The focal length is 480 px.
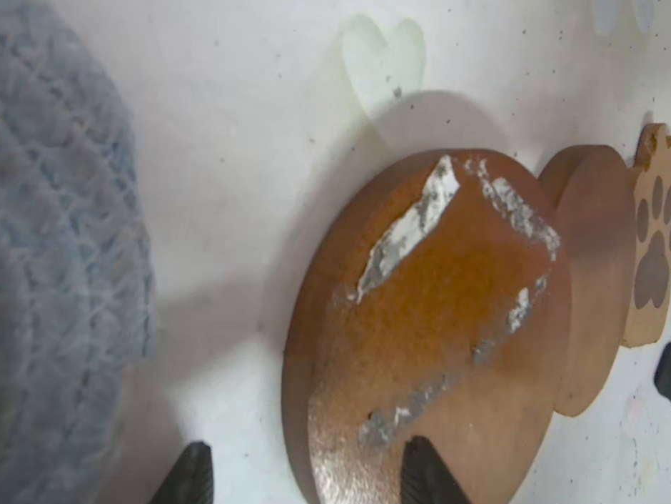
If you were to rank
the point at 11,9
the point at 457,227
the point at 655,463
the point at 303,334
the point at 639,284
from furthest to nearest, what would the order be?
the point at 655,463, the point at 639,284, the point at 457,227, the point at 303,334, the point at 11,9

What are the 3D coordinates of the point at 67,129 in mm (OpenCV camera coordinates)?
(-42, -18, 71)

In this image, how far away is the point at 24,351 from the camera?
0.07m

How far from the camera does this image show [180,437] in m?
0.10

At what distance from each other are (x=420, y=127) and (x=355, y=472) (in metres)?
0.09

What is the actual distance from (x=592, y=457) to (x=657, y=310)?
0.326ft

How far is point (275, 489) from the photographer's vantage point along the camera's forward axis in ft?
0.40

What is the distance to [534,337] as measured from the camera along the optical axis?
0.17 metres

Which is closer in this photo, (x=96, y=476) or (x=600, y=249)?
(x=96, y=476)

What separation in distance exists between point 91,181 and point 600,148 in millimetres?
204

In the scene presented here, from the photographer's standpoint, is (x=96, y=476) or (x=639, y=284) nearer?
(x=96, y=476)

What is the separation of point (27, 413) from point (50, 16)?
0.186ft

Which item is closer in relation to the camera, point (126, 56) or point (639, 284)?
point (126, 56)

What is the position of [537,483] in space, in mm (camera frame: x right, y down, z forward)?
(90, 96, 235)

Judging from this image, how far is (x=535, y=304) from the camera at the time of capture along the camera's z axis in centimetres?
17.1

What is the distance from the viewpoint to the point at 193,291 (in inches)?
3.81

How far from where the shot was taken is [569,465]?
0.857 feet

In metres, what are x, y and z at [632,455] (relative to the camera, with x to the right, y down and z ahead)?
(0.190, 0.120, 0.338)

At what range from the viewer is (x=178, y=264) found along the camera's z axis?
0.09 m

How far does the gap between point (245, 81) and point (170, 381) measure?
5.9cm

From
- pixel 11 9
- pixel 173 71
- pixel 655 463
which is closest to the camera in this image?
pixel 11 9

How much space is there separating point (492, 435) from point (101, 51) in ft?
0.49

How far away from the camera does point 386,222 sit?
0.12m
